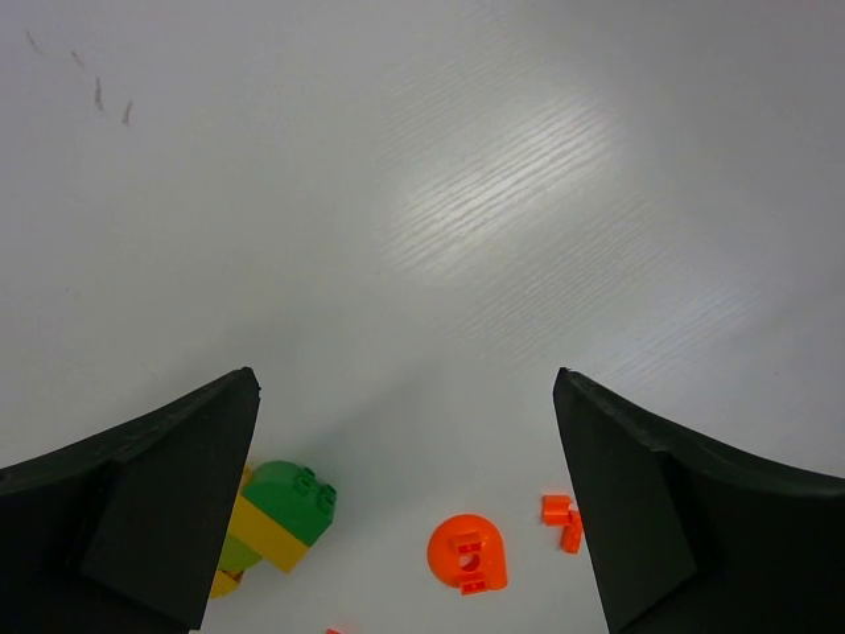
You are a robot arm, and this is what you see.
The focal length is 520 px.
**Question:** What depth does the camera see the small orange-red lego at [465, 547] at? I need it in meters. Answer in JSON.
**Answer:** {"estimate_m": 0.31}

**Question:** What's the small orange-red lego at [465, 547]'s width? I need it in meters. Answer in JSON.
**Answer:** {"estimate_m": 0.05}

